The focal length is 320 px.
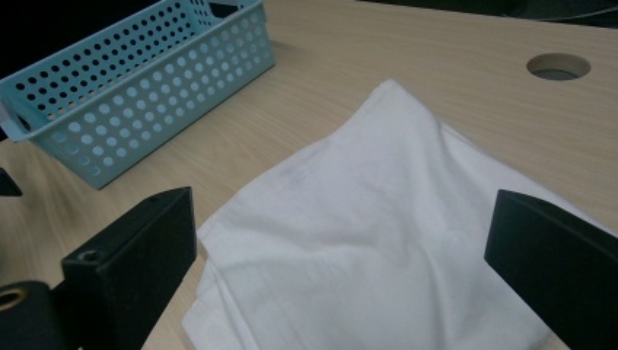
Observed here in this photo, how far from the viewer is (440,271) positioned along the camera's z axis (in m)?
0.185

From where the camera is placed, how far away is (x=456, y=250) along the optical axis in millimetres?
191

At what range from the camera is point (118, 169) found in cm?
34.1

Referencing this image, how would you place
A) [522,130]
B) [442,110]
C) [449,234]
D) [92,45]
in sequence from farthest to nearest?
[92,45] > [442,110] > [522,130] > [449,234]

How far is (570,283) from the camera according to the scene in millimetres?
61

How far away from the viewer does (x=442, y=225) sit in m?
0.205

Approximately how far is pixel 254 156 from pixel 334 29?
27.3cm

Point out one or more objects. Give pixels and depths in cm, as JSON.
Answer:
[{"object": "cloth", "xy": [378, 219], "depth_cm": 21.4}, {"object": "basket", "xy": [145, 80], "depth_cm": 32.1}]

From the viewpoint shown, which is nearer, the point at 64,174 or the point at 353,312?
the point at 353,312

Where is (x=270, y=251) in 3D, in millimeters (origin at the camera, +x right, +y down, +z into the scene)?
(-27, 54, 222)

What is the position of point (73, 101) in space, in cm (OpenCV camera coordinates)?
(-33.6, -10.5, 44.9)

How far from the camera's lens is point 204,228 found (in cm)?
24.8

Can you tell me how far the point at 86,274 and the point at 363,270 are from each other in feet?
0.552

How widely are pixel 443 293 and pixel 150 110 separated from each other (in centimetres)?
32.4

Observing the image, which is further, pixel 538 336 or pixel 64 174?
pixel 64 174

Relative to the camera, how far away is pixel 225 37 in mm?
366

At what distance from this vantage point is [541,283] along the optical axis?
0.069m

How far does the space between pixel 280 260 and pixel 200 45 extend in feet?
0.858
